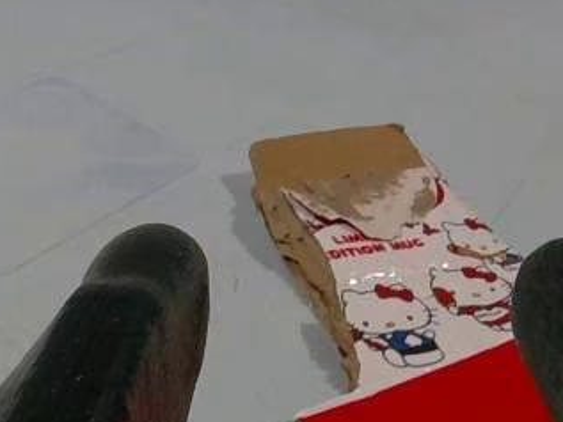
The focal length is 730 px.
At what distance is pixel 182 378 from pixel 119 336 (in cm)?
2.2

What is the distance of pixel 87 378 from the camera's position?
0.215ft

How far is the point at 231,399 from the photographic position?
19.4 centimetres

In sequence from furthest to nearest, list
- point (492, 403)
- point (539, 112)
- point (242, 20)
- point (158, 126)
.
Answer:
point (242, 20), point (539, 112), point (158, 126), point (492, 403)

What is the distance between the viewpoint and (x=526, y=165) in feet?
1.108

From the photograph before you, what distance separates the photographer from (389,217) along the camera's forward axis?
262mm

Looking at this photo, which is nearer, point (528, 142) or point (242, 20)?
point (528, 142)

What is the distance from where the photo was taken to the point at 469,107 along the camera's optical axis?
39.4 centimetres

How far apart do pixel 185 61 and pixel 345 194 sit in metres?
0.174

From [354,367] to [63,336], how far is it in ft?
0.469

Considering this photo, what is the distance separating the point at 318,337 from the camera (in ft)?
0.717

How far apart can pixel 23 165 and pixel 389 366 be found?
168mm

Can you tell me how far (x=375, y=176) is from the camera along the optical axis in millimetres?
280

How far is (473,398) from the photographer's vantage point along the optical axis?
18.8 centimetres

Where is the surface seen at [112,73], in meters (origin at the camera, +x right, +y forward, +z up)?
(-0.086, 0.376, 0.070)

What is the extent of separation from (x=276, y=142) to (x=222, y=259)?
0.062 m

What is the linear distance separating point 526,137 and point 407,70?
0.094m

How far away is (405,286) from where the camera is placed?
23.4 cm

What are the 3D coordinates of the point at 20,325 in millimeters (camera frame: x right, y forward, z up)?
(-75, 212, -33)

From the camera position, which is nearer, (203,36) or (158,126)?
(158,126)

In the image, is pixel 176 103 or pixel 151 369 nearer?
pixel 151 369

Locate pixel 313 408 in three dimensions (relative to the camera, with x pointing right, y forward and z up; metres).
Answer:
(0.009, 0.189, -0.052)

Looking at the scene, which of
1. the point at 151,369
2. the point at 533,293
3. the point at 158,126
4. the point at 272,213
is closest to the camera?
the point at 151,369
